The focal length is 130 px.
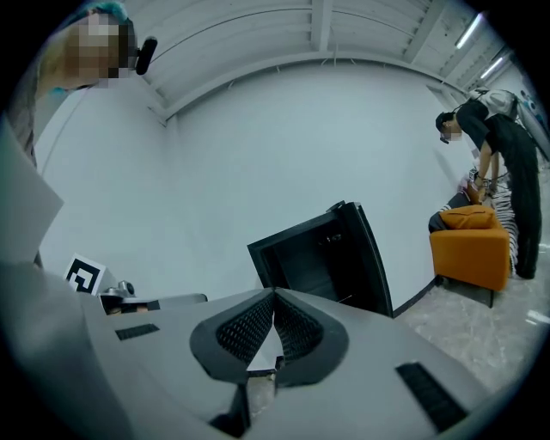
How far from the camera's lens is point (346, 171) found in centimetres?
82.8

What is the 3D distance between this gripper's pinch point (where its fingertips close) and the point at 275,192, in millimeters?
808

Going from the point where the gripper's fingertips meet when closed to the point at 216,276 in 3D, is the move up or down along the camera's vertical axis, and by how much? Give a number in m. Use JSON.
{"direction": "down", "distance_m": 0.350}

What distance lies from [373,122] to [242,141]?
1177 mm

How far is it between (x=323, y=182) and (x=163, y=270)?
1.394 meters

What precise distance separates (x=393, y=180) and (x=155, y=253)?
1.955 meters

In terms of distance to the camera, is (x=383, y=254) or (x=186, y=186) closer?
(x=383, y=254)

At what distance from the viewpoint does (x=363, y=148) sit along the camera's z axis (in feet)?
2.700

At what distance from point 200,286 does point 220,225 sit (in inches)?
19.94

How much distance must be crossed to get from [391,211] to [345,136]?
26.91 inches

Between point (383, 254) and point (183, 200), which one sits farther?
point (183, 200)

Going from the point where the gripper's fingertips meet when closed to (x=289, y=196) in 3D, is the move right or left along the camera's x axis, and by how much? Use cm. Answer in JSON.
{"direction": "right", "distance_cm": 10.4}

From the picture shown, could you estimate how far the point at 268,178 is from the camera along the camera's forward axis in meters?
0.890

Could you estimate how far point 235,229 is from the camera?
0.884 meters

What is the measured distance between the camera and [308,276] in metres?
0.718

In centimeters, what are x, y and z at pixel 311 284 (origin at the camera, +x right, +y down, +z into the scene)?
(21.8, 37.8, 70.9)

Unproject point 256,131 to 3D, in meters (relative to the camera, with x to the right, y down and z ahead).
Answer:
(-0.151, -0.749, 0.940)

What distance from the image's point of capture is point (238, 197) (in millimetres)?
903

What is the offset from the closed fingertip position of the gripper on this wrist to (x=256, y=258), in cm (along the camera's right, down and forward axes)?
(-5.9, 7.9, 34.6)

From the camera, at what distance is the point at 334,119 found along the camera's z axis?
871mm

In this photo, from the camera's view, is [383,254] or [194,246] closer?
[383,254]

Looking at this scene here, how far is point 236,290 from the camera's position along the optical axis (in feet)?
2.745

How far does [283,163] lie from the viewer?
34.93 inches

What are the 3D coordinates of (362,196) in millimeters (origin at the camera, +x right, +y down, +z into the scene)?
(614, -176, 801)

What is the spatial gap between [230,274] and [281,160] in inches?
35.44
